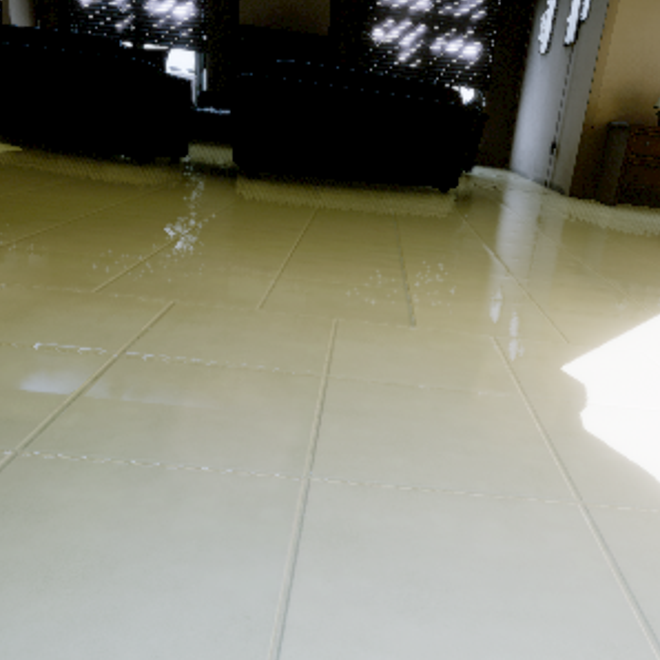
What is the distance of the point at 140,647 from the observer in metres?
0.82

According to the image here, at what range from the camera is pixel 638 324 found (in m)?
2.57

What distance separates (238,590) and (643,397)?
4.28 ft

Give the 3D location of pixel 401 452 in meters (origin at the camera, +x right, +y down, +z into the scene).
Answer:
(0.15, 0.25, 1.37)

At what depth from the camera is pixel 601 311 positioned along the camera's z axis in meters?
2.72

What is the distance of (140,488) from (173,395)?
40 cm

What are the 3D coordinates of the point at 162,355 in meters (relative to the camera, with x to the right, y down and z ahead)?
(-0.40, 0.08, 1.80)

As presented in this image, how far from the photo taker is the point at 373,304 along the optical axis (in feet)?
8.12

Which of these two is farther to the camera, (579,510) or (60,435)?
(60,435)

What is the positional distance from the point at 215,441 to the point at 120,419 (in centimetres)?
20

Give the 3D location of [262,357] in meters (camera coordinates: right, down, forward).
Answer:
(-0.17, 0.08, 1.84)

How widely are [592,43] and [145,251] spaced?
6.53 m

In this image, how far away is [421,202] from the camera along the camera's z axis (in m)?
5.68

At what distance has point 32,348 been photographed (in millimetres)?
1761

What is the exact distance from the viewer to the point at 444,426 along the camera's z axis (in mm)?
1515

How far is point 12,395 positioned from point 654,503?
1281 millimetres

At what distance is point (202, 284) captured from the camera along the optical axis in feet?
8.23

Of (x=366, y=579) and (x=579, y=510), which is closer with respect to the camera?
(x=366, y=579)

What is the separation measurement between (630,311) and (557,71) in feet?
23.8

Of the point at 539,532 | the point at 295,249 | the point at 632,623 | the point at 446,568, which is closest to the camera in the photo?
the point at 632,623

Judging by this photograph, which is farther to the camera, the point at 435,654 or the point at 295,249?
the point at 295,249

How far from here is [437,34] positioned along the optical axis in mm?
11197

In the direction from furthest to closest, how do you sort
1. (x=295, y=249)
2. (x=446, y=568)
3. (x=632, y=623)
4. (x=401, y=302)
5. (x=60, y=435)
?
(x=295, y=249)
(x=401, y=302)
(x=60, y=435)
(x=446, y=568)
(x=632, y=623)
